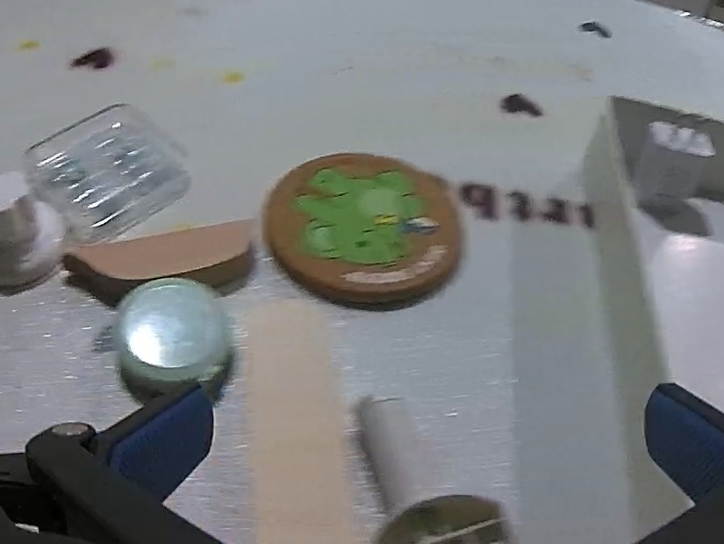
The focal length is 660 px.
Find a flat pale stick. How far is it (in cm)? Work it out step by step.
Pixel: (295, 431)
Edges: (250, 440), (346, 432)
Size in the image = √((346 - 250)² + (440 - 432)²) = 96 px
Real size ≈ 3.5 cm
Depth = focal length · real size / size in the image = 660 · 3.5 / 96 = 24.1 cm
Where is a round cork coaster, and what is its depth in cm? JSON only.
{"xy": [365, 228], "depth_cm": 31.3}
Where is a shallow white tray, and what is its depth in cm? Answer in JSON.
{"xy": [615, 211], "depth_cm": 31.4}
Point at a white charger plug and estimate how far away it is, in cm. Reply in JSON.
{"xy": [672, 164], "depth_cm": 35.1}
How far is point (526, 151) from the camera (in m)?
0.395
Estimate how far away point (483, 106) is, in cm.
42.0
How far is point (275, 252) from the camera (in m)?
0.295
